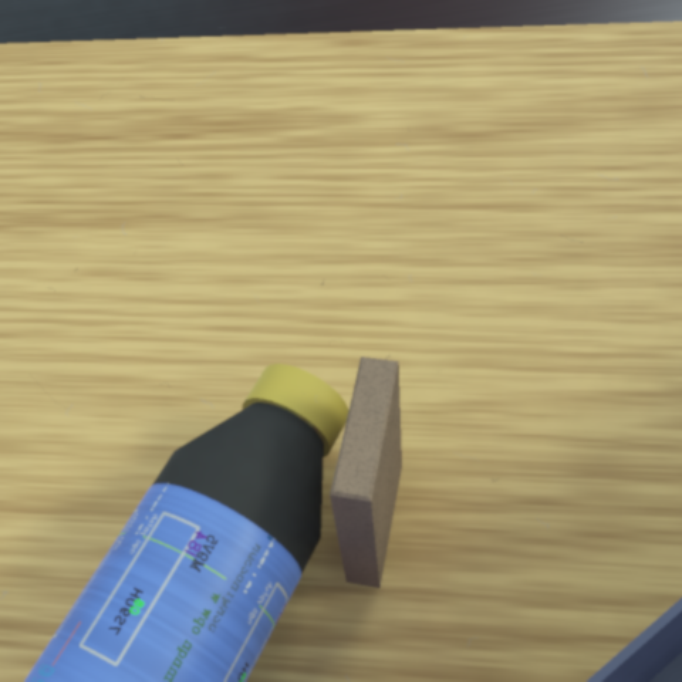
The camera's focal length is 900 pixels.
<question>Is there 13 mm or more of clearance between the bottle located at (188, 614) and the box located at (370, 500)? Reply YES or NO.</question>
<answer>NO</answer>
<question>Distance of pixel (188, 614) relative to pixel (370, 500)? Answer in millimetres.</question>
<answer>Around 52 mm</answer>
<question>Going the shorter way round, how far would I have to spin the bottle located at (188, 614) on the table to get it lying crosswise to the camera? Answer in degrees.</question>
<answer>Around 64 deg</answer>
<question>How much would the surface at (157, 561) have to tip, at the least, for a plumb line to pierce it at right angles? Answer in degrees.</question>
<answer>Around 6 deg</answer>
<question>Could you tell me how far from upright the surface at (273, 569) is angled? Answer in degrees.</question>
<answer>Around 30 deg</answer>
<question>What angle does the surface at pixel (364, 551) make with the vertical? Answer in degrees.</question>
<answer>Around 0 deg</answer>
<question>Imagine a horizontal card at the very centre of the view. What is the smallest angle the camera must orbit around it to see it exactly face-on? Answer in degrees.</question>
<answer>Around 35 deg</answer>
